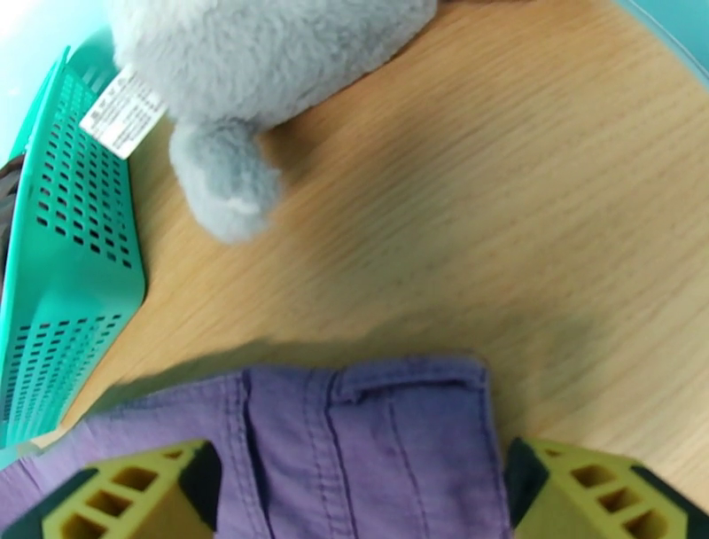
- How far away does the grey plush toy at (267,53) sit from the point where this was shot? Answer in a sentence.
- Its depth is about 0.099 metres.
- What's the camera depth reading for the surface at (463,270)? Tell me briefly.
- Roughly 0.126 metres.
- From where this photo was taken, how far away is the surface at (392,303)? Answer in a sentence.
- I'd estimate 0.136 metres.
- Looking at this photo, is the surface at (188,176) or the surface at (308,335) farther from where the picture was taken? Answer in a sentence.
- The surface at (308,335) is the farther one.
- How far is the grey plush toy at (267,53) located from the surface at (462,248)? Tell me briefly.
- Just about 0.094 metres.
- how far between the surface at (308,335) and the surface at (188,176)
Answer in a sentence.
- It's about 0.078 metres.
